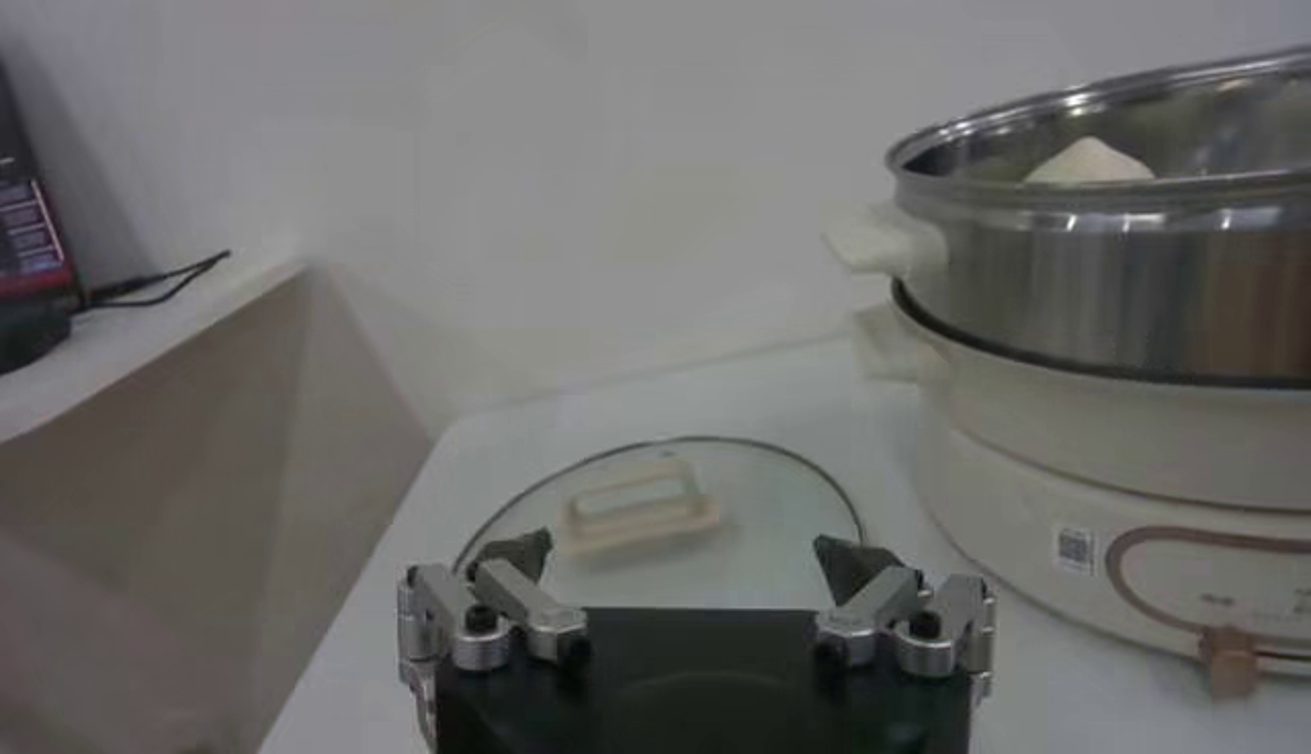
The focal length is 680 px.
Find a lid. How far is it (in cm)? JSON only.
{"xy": [685, 519], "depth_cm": 41.6}
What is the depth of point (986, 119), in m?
0.406
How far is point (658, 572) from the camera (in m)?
0.430
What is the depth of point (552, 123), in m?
0.596
